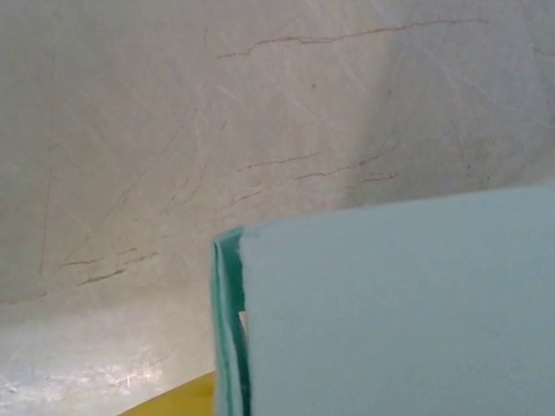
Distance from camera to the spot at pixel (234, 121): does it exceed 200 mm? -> no
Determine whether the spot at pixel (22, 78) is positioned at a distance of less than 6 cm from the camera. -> no
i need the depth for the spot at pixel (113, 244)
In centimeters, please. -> 10.5 cm
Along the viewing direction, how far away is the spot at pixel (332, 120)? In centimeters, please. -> 11.9 cm
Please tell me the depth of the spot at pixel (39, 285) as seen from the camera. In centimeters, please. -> 10.1 cm
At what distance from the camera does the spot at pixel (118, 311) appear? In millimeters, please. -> 109 mm
